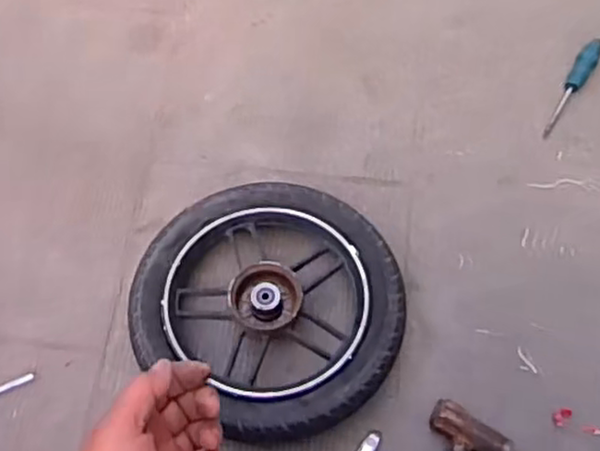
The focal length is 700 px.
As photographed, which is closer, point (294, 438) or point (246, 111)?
point (294, 438)

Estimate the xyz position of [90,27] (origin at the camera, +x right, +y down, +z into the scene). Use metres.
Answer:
(-0.339, -0.318, 1.156)

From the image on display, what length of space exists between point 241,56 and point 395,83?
9.75 inches

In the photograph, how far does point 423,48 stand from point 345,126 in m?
0.186

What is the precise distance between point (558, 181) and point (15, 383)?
801 millimetres

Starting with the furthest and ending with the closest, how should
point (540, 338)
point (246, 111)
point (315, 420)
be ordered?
point (246, 111) > point (540, 338) > point (315, 420)

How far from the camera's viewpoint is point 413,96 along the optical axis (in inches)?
43.47

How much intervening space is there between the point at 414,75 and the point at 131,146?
1.469 feet

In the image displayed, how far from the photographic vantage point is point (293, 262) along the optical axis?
0.947 metres

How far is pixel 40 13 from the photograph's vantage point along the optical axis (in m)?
1.159

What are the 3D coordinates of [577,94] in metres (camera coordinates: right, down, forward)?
(0.416, -0.194, 1.093)

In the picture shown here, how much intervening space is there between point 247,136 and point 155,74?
186 mm

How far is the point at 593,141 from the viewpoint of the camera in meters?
1.054

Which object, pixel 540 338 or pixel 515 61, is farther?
pixel 515 61

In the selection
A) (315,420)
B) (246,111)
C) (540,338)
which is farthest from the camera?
(246,111)

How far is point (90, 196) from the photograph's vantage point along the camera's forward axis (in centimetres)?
101.6

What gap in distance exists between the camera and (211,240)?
943 mm

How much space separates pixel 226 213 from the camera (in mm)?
949

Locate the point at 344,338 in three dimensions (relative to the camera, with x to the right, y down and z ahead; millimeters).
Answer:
(55, 141, 868)

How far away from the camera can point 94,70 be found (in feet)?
3.655

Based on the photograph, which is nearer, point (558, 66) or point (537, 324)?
point (537, 324)

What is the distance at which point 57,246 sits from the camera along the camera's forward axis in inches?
38.61

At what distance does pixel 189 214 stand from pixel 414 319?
32.9 cm
